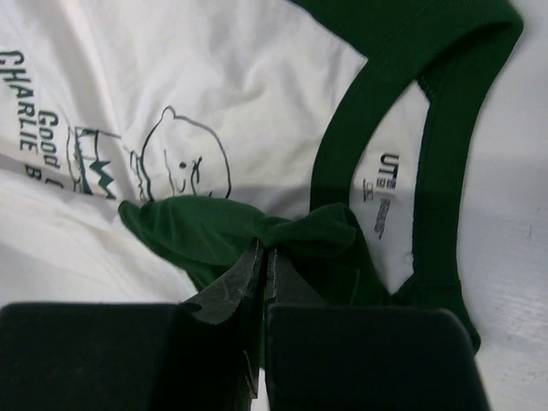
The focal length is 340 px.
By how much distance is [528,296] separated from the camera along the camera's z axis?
17.6cm

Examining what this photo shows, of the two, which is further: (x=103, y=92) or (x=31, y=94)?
(x=31, y=94)

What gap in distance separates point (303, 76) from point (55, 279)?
375mm

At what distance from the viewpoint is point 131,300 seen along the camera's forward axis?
32.5 cm

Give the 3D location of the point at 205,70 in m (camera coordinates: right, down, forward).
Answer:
(-0.053, -0.093, 0.236)

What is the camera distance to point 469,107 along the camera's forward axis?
6.64 inches

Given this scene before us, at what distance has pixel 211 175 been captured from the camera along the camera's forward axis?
0.253 m

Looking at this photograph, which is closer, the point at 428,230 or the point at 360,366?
the point at 360,366

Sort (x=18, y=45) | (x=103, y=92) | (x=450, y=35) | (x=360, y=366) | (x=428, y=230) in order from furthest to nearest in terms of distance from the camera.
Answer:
(x=18, y=45), (x=103, y=92), (x=428, y=230), (x=450, y=35), (x=360, y=366)

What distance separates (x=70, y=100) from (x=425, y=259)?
0.328 meters

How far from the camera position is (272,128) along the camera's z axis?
22.2 cm

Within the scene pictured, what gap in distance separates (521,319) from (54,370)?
0.714 feet

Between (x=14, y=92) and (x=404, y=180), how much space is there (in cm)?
39.7

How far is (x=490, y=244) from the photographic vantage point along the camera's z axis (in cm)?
17.9

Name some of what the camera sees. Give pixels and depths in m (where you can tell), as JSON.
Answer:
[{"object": "bunched dark green sleeve", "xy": [201, 229]}, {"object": "green neckband", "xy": [428, 128], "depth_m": 0.180}]

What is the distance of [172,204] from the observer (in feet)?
0.840

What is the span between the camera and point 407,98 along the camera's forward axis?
0.182 metres

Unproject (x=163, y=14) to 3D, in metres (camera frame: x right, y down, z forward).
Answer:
(-0.086, -0.137, 0.243)
